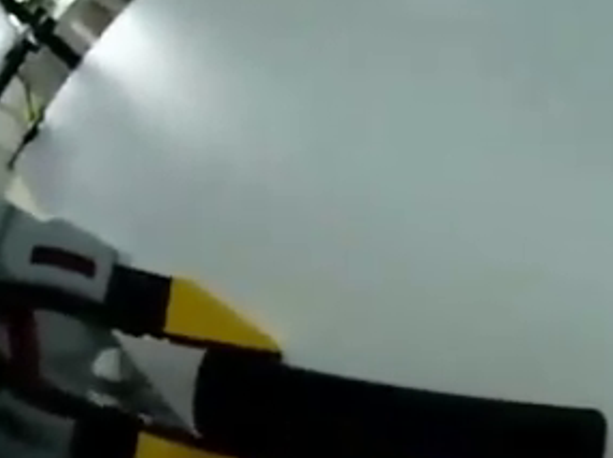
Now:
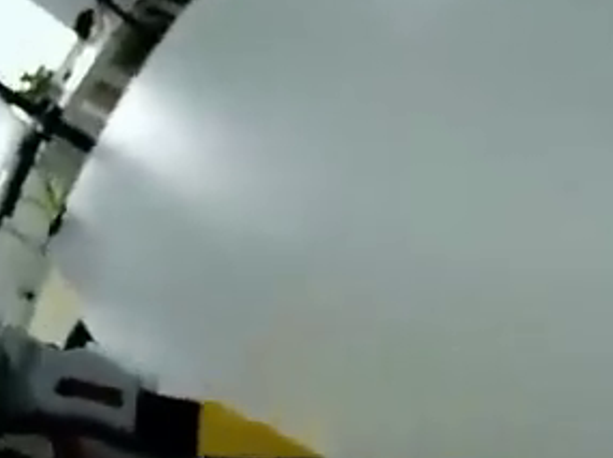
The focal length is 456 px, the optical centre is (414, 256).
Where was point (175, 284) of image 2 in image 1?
[148, 198]
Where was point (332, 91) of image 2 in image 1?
[336, 35]
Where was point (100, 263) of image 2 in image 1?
[72, 173]
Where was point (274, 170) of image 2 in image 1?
[266, 100]
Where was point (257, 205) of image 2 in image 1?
[244, 130]
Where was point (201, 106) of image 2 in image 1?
[200, 33]
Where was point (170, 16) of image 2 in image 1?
out of view
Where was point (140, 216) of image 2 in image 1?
[121, 131]
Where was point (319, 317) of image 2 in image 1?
[292, 240]
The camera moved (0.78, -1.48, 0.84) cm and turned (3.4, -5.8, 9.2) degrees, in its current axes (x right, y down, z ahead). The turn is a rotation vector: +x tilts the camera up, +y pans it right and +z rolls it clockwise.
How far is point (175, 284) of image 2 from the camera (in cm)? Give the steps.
Match in image 1: (148, 198)
Lens distortion: too large to triangulate
Depth by eye ≈ 27.4 cm
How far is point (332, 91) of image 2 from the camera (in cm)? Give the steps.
Match in image 1: (336, 35)
Lens distortion: too large to triangulate
Depth by eye ≈ 26.5 cm
